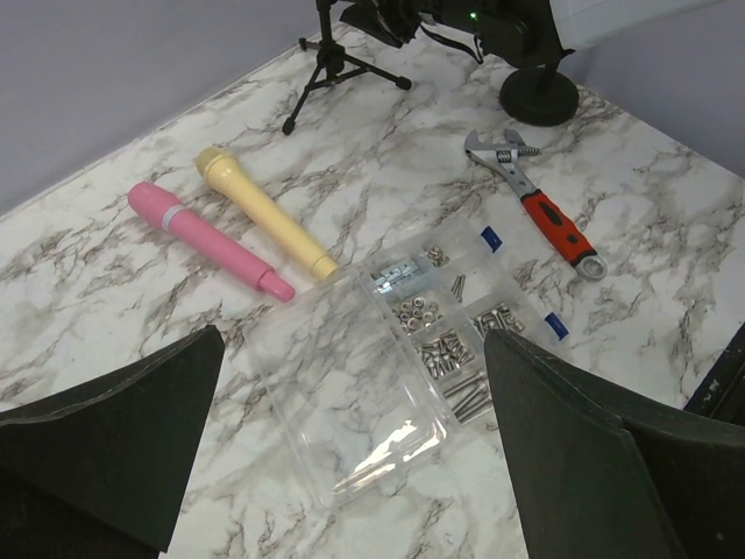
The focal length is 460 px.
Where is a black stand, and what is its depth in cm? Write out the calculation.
Pixel: (537, 96)
Edge pixels: (501, 104), (576, 90)
Size in the image = sqrt((576 - 501)^2 + (104 - 90)^2) = 76 px
Physical size: about 10.9 cm
Depth = focal length * physical size / size in the image = 460 * 10.9 / 76 = 66.0 cm
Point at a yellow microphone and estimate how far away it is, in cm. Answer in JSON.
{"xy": [221, 169], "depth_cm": 54.1}
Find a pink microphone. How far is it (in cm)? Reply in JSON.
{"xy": [158, 206], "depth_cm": 51.8}
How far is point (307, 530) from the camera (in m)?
0.400
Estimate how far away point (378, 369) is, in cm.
46.9
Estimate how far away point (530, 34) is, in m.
0.381
